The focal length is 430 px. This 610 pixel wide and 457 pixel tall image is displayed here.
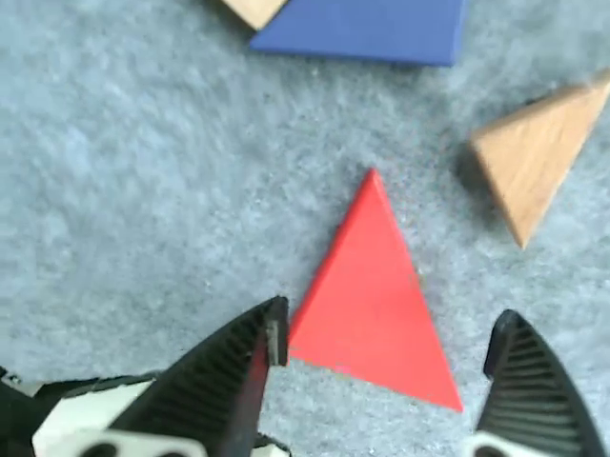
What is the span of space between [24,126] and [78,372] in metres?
0.096

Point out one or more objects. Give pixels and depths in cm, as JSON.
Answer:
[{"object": "plain wooden triangle", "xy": [535, 156], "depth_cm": 10.5}]

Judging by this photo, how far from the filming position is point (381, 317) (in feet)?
0.458

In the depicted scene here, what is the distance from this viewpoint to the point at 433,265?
5.24 inches

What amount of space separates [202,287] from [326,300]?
41mm

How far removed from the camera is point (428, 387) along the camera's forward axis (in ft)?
0.506

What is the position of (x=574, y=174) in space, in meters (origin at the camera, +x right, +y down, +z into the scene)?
(0.069, -0.015, 0.115)

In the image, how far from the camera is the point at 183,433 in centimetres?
7.8

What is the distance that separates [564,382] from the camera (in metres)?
0.090

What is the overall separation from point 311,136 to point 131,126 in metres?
0.049

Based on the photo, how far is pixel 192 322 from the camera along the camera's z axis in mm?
149

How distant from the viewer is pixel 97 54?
108 mm

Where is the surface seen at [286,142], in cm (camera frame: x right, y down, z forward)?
(-0.8, -2.3, 11.6)

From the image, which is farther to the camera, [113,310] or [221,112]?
[113,310]

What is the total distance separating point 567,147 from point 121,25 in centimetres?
11.1

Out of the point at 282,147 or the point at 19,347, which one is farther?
the point at 19,347

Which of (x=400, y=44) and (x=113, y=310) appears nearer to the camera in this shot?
(x=400, y=44)

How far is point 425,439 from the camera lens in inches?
6.73
